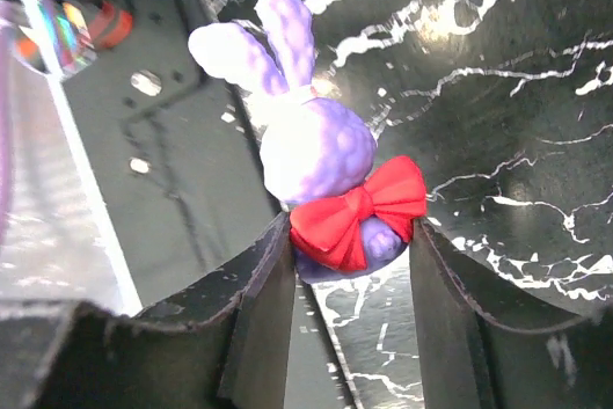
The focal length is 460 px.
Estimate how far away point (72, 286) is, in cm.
32.5
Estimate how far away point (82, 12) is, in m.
0.298
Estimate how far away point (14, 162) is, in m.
0.333
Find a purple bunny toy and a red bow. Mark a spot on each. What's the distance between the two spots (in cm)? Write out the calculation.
Purple bunny toy: pixel (316, 152), depth ≈ 12.5 cm
Red bow: pixel (325, 225), depth ≈ 12.5 cm
Difference across the image ≈ 2.0 cm
Depth difference = 12.5 - 12.5 = 0.0 cm
Total distance = sqrt(difference across the image^2 + depth difference^2) = sqrt(2.0^2 + 0.0^2) = 2.0 cm
